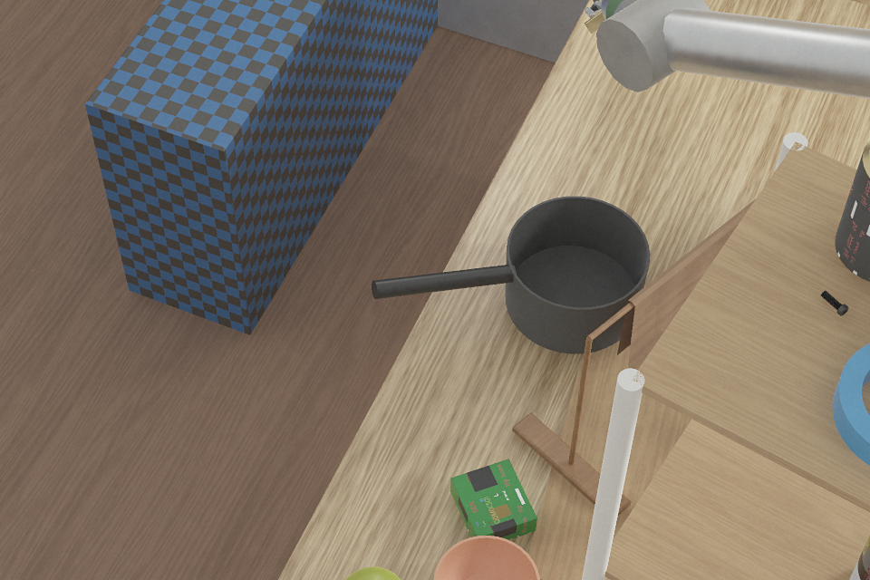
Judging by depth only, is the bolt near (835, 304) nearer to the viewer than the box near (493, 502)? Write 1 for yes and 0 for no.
1

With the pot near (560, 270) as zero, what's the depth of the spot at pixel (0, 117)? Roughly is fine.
My estimate is 1.1 meters.

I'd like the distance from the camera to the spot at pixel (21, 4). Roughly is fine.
Estimated at 3.3 meters.

